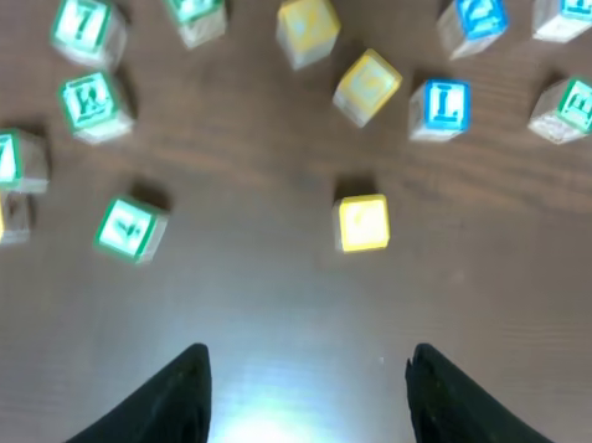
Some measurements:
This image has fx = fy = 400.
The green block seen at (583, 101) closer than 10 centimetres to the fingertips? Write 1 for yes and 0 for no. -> 0
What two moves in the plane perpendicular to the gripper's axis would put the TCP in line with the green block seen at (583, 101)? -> 18.8 centimetres right, 2.8 centimetres up
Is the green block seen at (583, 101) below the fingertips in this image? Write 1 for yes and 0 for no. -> 0
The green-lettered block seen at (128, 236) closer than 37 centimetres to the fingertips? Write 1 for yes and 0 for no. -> 1
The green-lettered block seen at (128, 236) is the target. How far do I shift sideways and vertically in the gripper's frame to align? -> 10.7 centimetres left, 4.1 centimetres down
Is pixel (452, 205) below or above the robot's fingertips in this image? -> above
